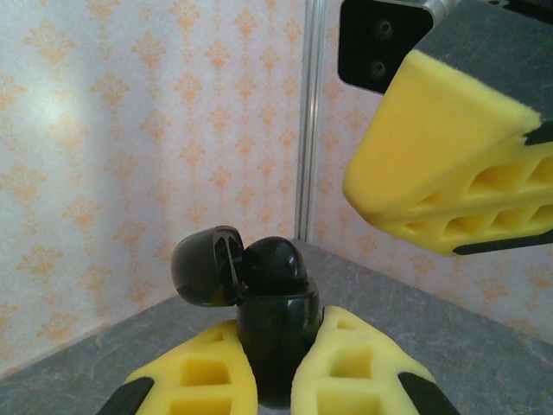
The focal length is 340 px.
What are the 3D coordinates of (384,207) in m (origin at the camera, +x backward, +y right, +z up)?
(-0.079, 0.026, 0.000)

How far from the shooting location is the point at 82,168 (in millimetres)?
527

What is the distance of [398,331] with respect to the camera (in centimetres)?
62.1

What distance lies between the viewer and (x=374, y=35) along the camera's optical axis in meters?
0.15

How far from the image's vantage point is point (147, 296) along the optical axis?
673 mm

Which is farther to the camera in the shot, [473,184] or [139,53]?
[139,53]

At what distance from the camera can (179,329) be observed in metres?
0.61

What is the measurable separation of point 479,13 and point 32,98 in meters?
0.54

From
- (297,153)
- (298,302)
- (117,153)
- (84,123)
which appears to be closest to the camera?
(298,302)

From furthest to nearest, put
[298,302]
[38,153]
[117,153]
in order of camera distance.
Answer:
[117,153]
[38,153]
[298,302]

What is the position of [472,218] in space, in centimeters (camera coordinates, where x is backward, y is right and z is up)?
(-8.8, 5.2, -0.3)

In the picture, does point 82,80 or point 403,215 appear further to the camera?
point 82,80

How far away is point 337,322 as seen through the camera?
80 millimetres

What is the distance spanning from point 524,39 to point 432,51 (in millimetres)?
20

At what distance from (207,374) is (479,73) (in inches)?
3.38

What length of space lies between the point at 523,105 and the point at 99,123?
57.5 centimetres

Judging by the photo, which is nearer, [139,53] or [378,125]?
[378,125]

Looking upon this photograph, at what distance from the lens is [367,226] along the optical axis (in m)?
0.86

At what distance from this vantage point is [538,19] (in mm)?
81

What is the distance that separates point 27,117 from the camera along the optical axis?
18.08 inches

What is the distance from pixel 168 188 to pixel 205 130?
0.450 ft

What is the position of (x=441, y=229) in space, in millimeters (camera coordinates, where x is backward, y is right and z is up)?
(-87, 44, -5)

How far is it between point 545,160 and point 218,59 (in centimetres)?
66.4
